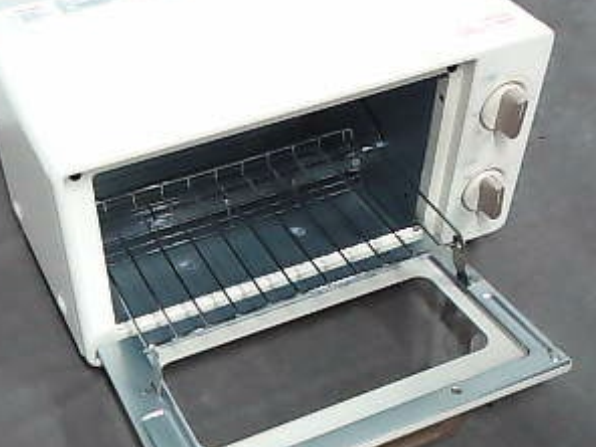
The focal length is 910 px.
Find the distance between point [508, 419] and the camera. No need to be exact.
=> 0.66 meters
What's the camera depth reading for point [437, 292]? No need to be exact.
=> 0.70 meters
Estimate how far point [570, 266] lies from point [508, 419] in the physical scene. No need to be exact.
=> 0.18 meters
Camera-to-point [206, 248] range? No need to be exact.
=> 0.73 meters
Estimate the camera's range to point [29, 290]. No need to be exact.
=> 0.73 meters
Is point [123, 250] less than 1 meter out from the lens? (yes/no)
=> yes
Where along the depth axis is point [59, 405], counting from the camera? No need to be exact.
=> 0.64 meters
